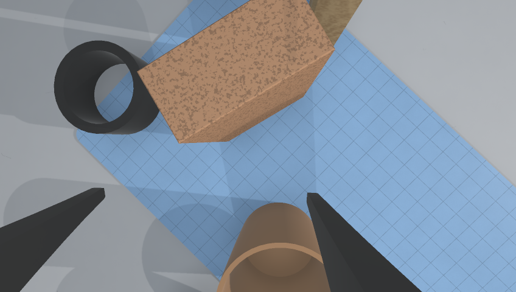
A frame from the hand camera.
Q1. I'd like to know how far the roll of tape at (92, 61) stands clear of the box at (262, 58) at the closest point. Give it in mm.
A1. 57 mm.

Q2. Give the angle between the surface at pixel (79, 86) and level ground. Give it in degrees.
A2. 90 degrees.

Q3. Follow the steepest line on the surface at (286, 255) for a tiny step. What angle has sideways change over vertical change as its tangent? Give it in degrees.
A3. 90 degrees.

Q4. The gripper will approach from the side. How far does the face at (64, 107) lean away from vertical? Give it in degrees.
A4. 89 degrees.

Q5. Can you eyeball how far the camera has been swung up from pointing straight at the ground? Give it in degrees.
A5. 4 degrees.

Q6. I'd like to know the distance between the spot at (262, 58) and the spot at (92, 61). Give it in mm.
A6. 242 mm.

